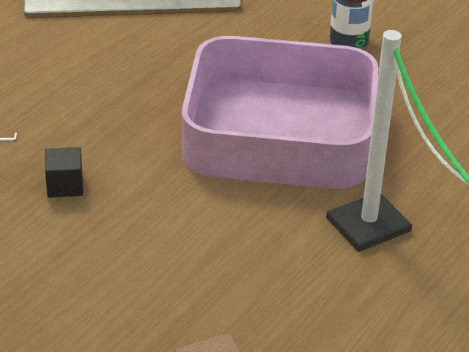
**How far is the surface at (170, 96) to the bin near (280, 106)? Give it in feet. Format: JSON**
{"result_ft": 0.5}

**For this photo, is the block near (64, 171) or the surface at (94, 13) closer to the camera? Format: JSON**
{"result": "block near (64, 171)"}

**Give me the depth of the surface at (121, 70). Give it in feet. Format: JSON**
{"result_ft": 6.3}

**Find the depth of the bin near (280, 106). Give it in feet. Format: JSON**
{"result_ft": 6.1}

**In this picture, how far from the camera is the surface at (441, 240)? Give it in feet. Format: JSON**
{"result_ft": 5.4}

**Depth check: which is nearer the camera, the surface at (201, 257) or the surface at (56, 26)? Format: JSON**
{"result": "surface at (201, 257)"}

